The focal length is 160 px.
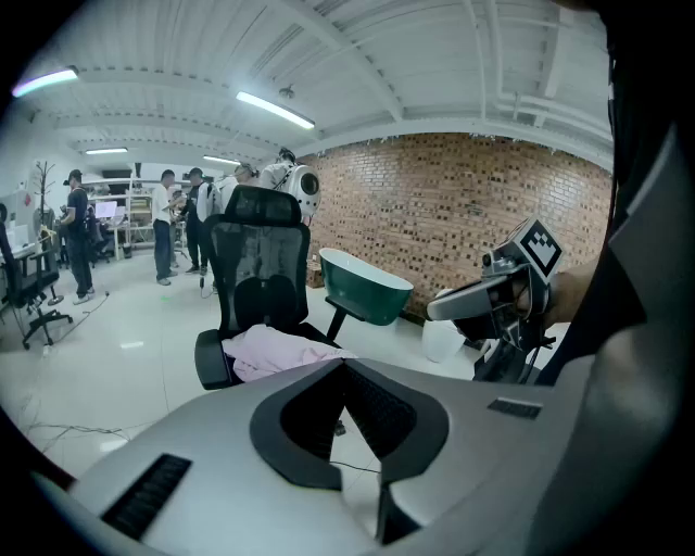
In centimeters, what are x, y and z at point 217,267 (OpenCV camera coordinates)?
(-50.2, -2.6, 56.5)

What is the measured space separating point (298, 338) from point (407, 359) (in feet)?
3.83

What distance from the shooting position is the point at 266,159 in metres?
4.12

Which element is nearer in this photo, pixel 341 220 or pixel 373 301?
pixel 373 301

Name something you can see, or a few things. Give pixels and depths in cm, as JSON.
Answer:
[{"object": "clothing", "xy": [283, 351], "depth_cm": 56.6}]

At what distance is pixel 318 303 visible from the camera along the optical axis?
2055 millimetres

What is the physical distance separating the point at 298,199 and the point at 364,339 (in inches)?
55.73

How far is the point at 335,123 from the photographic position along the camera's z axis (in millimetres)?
2397

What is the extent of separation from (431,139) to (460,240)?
1.38 m

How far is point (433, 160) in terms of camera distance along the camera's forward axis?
65.28 inches

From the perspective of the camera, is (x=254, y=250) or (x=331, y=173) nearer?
(x=254, y=250)

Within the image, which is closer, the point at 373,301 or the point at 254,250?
the point at 254,250

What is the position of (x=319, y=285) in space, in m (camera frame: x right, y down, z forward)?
(-0.345, 0.163, 2.434)

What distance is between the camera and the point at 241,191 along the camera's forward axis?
57.4 cm

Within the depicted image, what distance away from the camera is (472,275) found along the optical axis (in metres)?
1.57

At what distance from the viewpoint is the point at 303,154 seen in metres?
3.12

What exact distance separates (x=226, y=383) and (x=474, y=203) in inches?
93.51

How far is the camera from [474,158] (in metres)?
1.36
